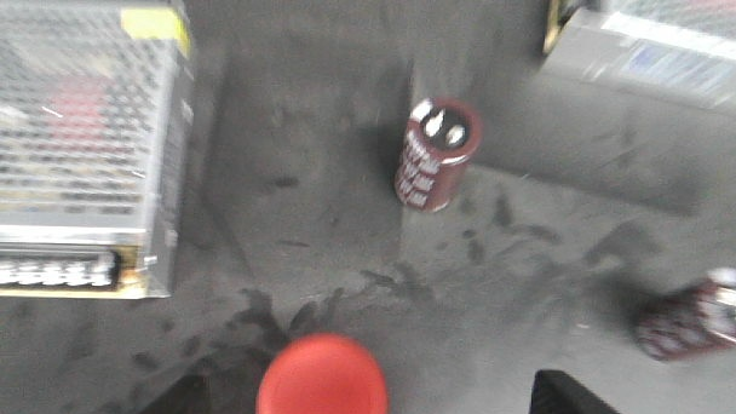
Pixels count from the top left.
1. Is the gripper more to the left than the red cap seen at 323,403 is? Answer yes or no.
No
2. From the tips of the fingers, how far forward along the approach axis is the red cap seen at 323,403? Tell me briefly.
5.2 cm forward.
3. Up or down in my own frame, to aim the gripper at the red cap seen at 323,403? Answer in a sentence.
The gripper should go down.
